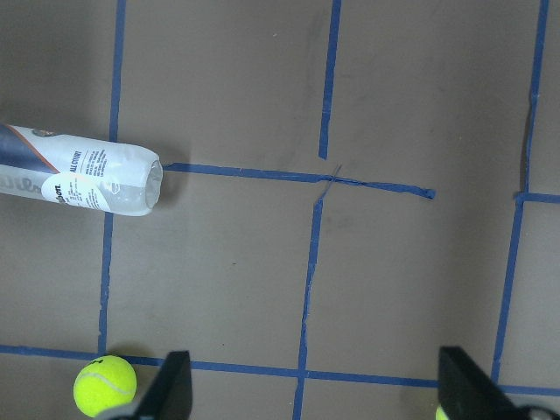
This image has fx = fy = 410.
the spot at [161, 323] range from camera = 48 cm
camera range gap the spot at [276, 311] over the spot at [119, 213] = 7 cm
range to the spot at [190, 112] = 47 cm
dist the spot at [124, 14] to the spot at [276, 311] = 38 cm
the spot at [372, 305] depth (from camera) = 48 cm
